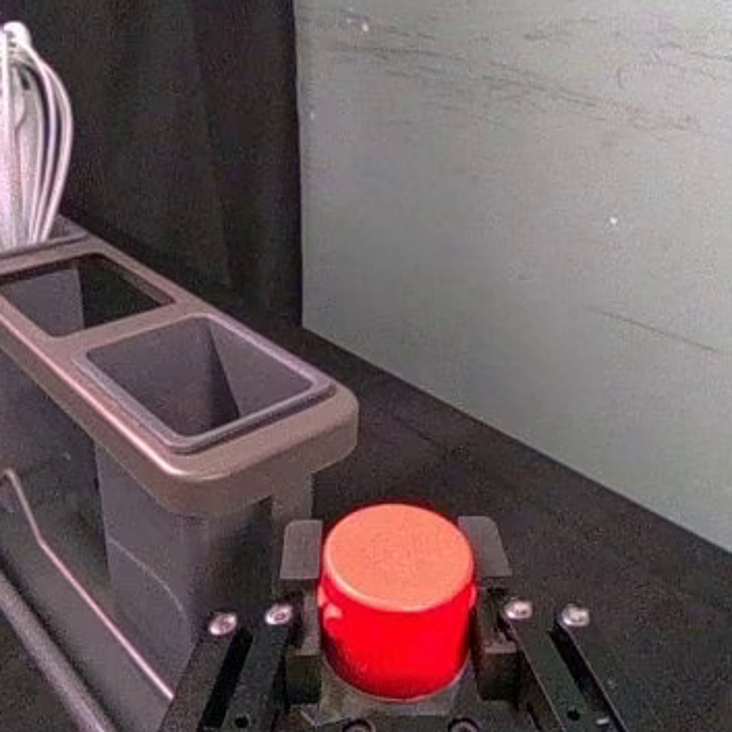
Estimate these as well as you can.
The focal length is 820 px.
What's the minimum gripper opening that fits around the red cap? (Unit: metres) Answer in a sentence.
The red cap measures 0.027 m across.
